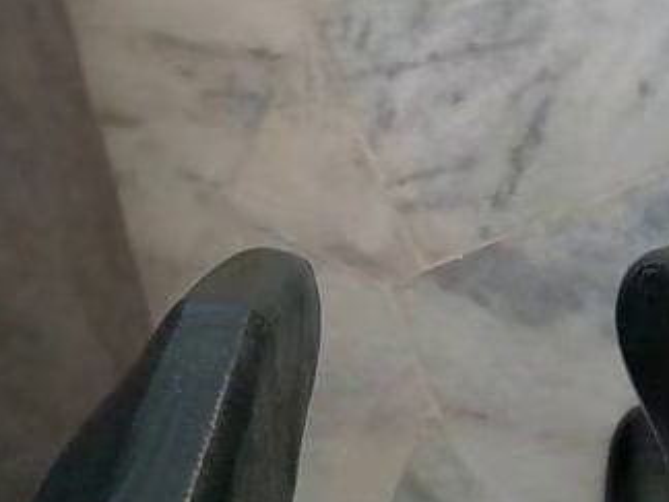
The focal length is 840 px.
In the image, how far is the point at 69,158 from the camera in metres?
0.526

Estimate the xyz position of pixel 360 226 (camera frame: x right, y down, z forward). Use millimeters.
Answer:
(22, -20, 679)

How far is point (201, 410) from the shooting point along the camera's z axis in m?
0.067

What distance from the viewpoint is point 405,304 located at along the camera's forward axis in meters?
0.669

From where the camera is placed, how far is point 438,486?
0.664 metres

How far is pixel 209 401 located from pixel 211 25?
683mm

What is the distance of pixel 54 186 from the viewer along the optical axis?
48.6 cm

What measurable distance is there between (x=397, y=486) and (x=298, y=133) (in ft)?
0.967

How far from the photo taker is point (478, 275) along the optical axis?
2.144ft

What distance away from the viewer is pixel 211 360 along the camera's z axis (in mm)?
72

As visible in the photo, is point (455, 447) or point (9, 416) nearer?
point (9, 416)

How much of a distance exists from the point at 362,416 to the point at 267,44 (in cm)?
31.3

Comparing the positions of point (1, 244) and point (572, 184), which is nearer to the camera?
point (1, 244)

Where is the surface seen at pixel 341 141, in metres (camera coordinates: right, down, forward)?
(0.007, -0.089, 0.683)

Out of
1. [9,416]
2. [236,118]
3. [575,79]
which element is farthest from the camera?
[236,118]

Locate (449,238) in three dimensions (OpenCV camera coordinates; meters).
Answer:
(0.091, -0.010, 0.660)

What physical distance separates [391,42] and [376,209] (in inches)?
5.32

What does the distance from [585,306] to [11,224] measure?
409 mm

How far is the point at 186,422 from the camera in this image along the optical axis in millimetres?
66

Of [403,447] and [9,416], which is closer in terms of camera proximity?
[9,416]

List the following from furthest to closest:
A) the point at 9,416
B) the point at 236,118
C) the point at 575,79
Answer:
the point at 236,118, the point at 575,79, the point at 9,416

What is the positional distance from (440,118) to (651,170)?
16.8 cm

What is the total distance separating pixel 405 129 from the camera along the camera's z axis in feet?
2.194
